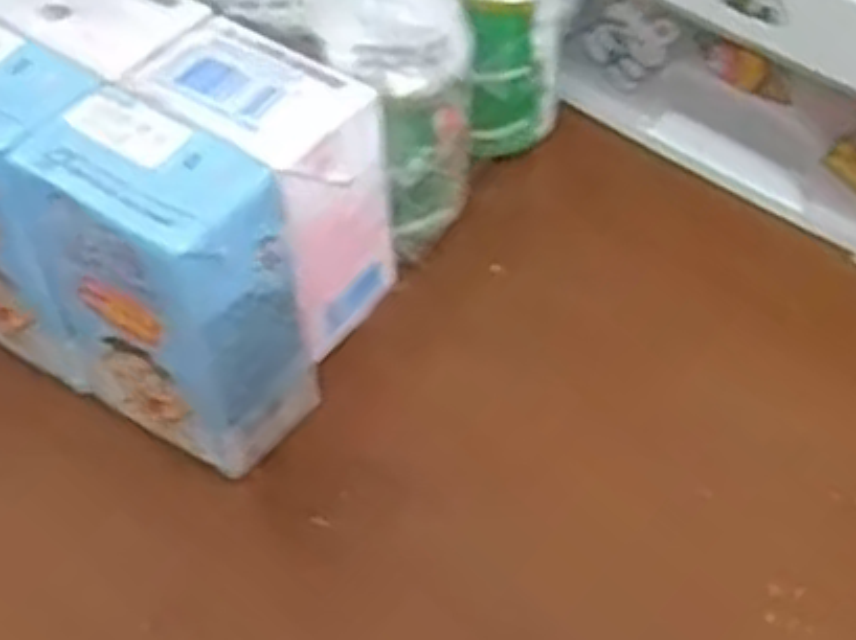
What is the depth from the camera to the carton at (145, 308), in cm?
30.8
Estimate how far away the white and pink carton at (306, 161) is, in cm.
33.7
